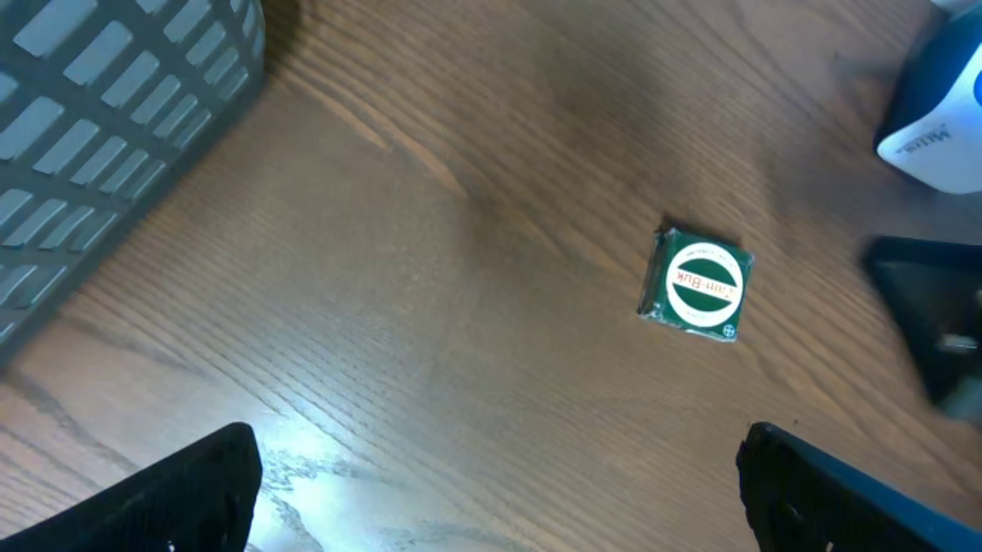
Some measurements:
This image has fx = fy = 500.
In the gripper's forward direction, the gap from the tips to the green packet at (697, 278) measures 22.7 cm.
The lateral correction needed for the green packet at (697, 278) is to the right.
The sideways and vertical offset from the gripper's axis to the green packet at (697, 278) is 13.5 cm to the right and 7.4 cm down.
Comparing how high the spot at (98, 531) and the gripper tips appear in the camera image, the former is lower.
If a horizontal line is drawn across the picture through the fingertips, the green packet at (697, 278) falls above it.
